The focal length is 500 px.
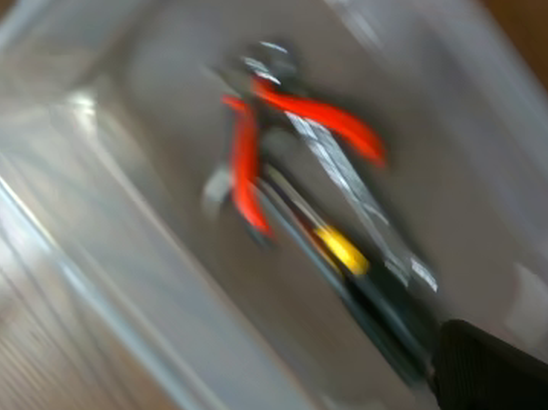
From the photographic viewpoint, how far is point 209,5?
0.885ft

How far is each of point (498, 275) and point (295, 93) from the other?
0.527 feet

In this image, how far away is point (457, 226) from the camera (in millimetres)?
308

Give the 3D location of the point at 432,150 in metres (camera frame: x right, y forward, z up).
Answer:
(0.088, 0.296, 0.031)

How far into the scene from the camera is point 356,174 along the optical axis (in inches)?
11.71

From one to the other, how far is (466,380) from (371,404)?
264mm

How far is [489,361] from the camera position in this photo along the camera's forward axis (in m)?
0.087

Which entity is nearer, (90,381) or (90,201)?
(90,201)

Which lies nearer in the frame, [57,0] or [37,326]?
[57,0]

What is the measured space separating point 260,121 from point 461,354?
0.691 ft

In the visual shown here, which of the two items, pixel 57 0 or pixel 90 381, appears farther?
pixel 90 381

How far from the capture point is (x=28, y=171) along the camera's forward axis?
11.37 inches

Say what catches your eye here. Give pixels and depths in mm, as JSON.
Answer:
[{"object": "container", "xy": [5, 137], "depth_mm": 283}, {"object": "red pliers", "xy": [330, 118], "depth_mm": 282}]

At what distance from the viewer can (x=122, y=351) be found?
0.322 metres

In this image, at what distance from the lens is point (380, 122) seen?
0.955 feet

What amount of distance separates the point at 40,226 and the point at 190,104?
0.125 m

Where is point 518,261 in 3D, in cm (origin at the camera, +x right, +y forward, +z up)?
(13.9, 31.5, -3.2)

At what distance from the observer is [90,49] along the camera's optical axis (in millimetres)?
272
